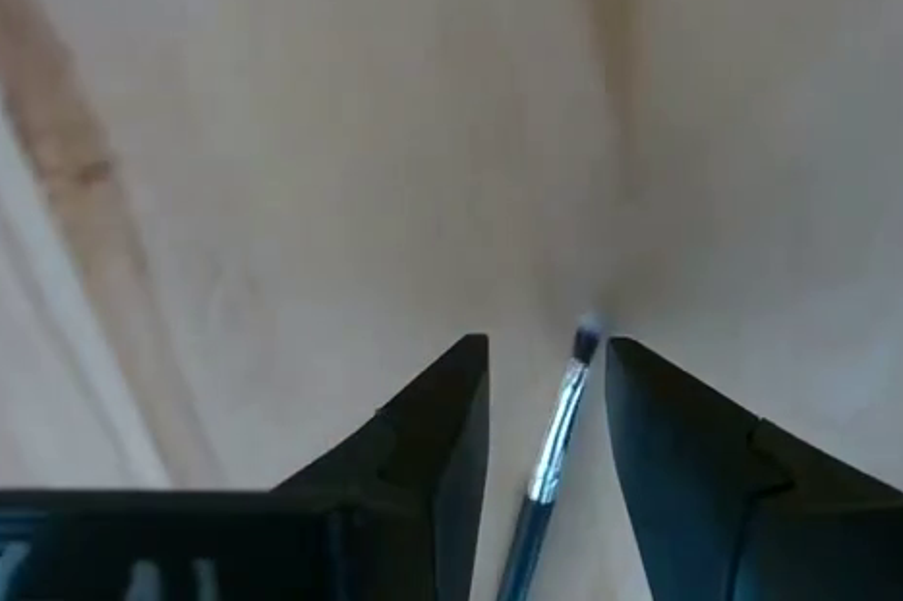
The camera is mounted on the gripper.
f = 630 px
What's the distance between the gripper's fingertips and the brush? (Unit: centimeters) Round it.
2 cm
